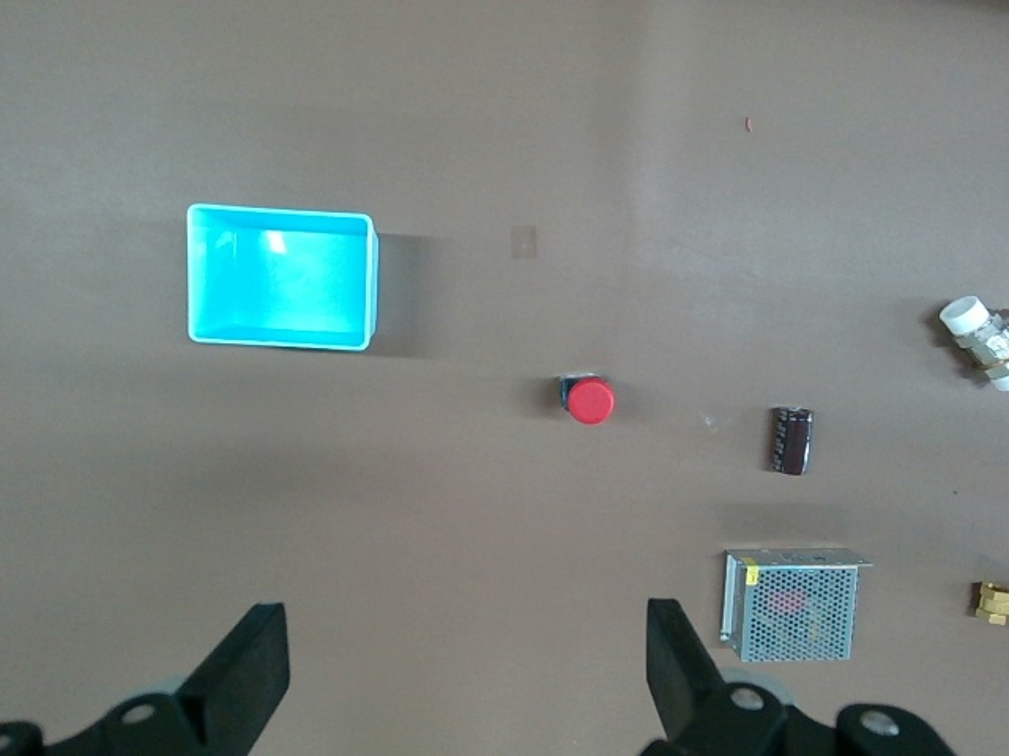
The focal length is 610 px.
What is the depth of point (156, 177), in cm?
53.6
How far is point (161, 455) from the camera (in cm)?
56.9
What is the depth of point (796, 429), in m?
0.571
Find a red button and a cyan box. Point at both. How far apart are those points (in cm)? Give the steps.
Red button: at (590, 400), depth ≈ 50.4 cm
Cyan box: at (279, 333), depth ≈ 53.9 cm
Gap in the image plane ≈ 27.6 cm
Depth gap = 53.9 - 50.4 = 3.5 cm
Distance = sqrt(gap in the image plane^2 + depth gap^2) = sqrt(27.6^2 + 3.5^2) = 27.8 cm
